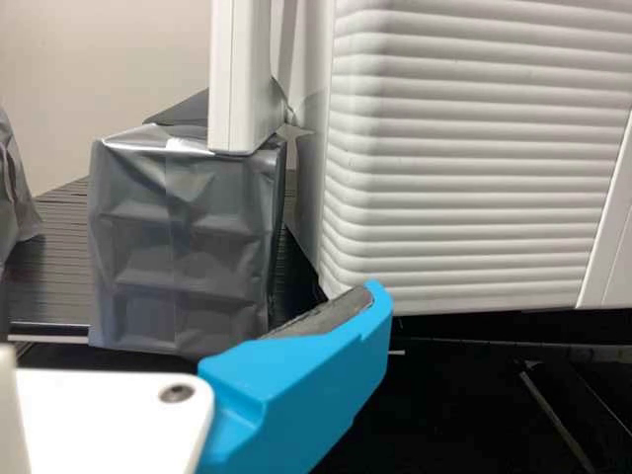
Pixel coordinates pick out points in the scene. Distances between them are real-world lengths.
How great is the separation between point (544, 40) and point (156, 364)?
25.0 cm

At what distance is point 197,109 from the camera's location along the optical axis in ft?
0.82

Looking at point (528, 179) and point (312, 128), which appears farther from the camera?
point (312, 128)

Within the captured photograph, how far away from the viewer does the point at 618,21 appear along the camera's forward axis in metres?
0.17

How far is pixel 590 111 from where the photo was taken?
18.4 centimetres

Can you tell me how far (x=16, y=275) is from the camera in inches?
12.53

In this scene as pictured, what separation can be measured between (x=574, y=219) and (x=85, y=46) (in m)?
0.71

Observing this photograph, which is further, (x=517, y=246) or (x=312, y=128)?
(x=312, y=128)

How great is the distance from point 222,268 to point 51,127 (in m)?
0.66

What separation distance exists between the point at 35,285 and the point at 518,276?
310mm

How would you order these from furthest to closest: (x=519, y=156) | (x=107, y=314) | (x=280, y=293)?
(x=280, y=293) > (x=107, y=314) > (x=519, y=156)

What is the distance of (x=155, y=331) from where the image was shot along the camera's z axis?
9.00 inches

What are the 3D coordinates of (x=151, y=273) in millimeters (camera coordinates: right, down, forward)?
(-82, 18, 216)

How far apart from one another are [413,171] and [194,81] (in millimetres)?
580

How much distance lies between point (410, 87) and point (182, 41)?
0.58m

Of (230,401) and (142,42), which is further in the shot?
(142,42)

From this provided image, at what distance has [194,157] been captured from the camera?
0.20 metres

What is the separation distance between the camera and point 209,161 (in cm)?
19.5

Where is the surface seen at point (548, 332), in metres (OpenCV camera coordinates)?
(0.142, 0.058, 0.265)

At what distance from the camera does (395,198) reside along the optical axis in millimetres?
186

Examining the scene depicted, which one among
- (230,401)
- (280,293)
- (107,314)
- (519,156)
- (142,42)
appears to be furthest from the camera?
(142,42)

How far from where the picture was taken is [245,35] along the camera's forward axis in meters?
0.18

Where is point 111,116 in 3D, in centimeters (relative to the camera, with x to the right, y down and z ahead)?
(-32.7, -19.5, 69.6)
